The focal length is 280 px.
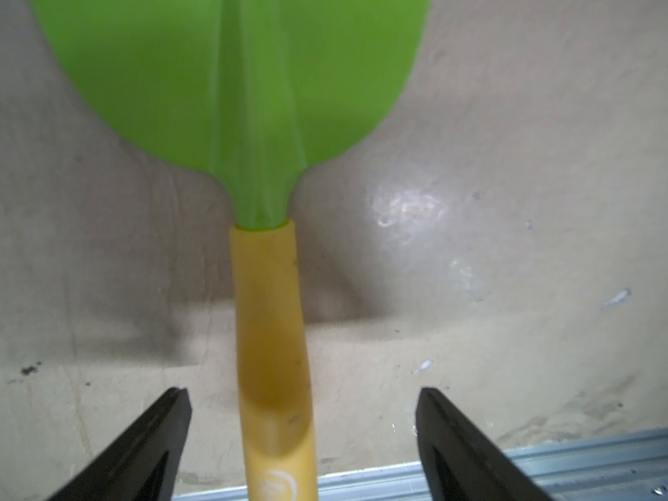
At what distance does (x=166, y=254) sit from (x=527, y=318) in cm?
13.2

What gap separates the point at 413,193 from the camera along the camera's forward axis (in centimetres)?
8.0

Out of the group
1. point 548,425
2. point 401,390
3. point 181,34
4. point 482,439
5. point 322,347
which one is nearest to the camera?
point 181,34

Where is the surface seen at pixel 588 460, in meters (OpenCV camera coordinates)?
(0.167, 0.131, 0.210)

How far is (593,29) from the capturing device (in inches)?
2.73

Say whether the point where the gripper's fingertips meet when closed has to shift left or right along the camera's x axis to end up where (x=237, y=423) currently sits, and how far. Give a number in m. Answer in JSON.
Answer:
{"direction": "left", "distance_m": 0.031}

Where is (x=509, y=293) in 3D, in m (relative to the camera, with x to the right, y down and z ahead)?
(0.063, 0.014, 0.110)

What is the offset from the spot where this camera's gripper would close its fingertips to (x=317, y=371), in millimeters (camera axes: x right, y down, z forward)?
(3, -4, 14)

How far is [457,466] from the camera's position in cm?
7.0

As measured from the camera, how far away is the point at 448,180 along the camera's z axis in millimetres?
81

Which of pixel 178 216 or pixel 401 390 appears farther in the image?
pixel 401 390

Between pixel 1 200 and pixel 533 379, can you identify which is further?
pixel 533 379

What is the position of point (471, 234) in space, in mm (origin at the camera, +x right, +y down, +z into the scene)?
(42, -5, 92)

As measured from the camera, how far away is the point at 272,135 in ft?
0.199

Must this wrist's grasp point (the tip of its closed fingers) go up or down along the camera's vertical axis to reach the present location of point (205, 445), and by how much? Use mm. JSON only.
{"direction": "down", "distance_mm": 34}

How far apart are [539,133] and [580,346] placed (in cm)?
10.4

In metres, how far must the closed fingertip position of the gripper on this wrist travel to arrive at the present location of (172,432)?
0.042

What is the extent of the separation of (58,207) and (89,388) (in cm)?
6.7

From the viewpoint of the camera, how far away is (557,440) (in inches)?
7.30

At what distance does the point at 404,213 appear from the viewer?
0.083 m

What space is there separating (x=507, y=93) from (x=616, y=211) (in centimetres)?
6.0

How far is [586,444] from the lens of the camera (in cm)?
19.5

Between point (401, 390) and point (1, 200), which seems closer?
point (1, 200)

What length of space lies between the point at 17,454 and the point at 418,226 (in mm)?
176

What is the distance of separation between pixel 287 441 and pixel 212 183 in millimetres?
68

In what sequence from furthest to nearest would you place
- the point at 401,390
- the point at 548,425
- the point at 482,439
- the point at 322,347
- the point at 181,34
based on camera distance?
1. the point at 548,425
2. the point at 401,390
3. the point at 322,347
4. the point at 482,439
5. the point at 181,34

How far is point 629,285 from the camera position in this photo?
0.121 m
